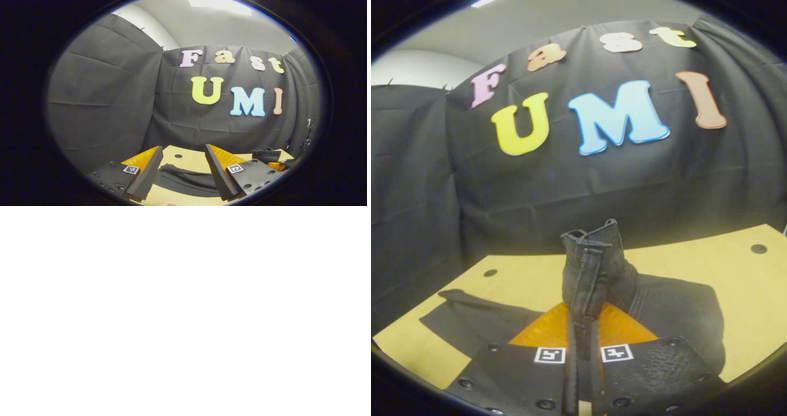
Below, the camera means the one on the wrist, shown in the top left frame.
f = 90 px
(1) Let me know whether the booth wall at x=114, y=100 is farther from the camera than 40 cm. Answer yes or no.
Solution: yes
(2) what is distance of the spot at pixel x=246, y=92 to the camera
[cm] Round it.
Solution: 88 cm
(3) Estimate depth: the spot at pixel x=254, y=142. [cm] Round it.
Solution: 73 cm
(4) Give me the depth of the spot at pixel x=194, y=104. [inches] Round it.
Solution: 44 in
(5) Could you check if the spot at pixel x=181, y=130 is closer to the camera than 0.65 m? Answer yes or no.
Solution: no
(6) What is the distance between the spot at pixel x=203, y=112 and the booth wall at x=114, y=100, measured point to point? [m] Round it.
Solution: 1.05 m
